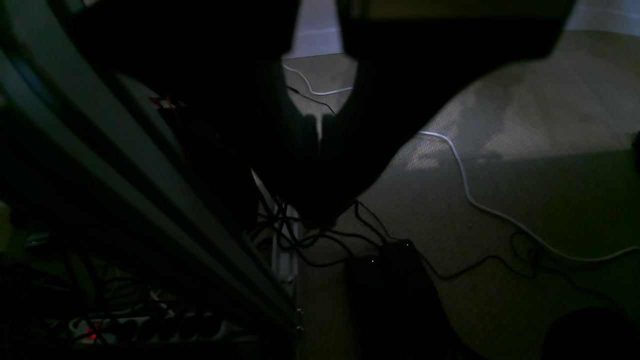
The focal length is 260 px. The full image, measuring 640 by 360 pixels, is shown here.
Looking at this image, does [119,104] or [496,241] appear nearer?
[119,104]

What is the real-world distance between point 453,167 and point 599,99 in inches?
23.62

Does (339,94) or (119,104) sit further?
(339,94)

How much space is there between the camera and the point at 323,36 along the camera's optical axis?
1235mm

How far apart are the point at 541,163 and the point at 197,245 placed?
35.53 inches

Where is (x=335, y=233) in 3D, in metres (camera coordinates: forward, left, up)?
(0.671, -0.042, -0.146)

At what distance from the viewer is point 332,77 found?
115.3 centimetres

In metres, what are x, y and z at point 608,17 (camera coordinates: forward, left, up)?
(1.076, -1.264, 0.709)

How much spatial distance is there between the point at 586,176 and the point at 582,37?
82.5cm

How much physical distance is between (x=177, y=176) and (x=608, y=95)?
51.88 inches

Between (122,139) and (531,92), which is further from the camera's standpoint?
(531,92)

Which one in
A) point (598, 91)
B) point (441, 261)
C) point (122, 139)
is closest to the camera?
point (122, 139)

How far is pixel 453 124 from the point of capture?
874 mm

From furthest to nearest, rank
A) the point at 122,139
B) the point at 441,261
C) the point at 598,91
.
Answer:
the point at 598,91, the point at 441,261, the point at 122,139

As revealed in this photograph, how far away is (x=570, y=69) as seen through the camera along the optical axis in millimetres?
980

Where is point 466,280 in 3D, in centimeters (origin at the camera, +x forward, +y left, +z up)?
(58.7, -32.1, -22.2)

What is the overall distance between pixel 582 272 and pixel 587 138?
442 millimetres

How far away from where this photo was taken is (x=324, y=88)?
3.641 ft

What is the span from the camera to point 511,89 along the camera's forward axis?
3.089 feet

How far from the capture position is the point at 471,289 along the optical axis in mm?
576

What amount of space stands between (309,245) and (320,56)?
0.985m

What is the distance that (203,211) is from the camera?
0.199 m

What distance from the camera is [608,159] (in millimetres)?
733
